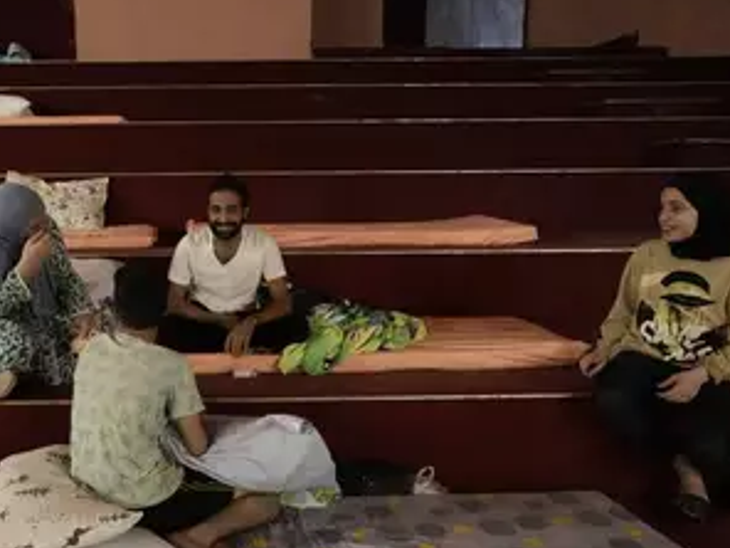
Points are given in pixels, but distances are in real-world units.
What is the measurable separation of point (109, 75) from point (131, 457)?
3.68m

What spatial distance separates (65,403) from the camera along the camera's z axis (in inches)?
77.9

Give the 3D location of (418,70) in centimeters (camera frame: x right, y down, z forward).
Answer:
(30, -125, 529)

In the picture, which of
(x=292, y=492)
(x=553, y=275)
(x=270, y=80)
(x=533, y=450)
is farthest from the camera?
(x=270, y=80)

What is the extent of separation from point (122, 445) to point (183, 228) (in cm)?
194

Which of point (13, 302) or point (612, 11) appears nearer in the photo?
point (13, 302)

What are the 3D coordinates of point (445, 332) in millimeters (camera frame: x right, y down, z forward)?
(237, 185, 2673)

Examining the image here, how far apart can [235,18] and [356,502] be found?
4967 mm

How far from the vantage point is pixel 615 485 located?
230 cm

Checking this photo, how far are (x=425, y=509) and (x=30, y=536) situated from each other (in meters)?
0.92

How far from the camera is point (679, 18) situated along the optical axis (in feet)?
22.3

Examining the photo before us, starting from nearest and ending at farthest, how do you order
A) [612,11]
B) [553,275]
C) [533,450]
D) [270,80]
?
[533,450], [553,275], [270,80], [612,11]

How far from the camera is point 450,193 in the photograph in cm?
350

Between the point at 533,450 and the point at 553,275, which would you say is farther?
the point at 553,275

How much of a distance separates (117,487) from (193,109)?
3048 millimetres

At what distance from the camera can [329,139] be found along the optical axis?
3831 mm

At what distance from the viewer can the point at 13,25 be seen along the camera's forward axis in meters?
5.88

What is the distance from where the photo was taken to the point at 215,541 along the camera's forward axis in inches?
63.3

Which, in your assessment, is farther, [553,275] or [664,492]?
[553,275]

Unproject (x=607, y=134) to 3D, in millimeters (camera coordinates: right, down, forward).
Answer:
(1078, -633, 4102)

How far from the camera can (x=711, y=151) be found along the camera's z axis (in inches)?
160

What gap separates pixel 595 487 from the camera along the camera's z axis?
2.29m

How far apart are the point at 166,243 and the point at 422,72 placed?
260cm
